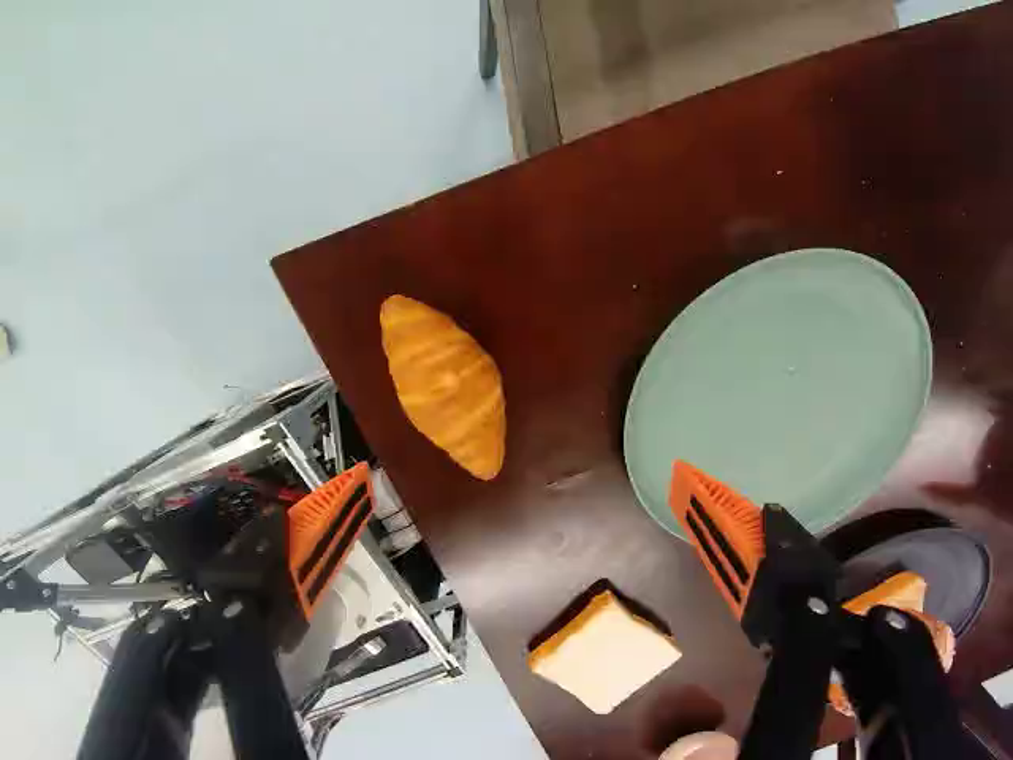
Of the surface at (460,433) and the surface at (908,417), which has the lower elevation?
The surface at (908,417).
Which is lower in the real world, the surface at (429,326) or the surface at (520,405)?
The surface at (520,405).
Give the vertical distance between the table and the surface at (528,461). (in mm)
0 mm.
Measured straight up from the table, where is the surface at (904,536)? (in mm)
16 mm.
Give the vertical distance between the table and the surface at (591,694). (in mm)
21 mm.
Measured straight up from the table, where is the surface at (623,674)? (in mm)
21 mm.
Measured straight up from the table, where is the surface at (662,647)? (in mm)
19 mm.
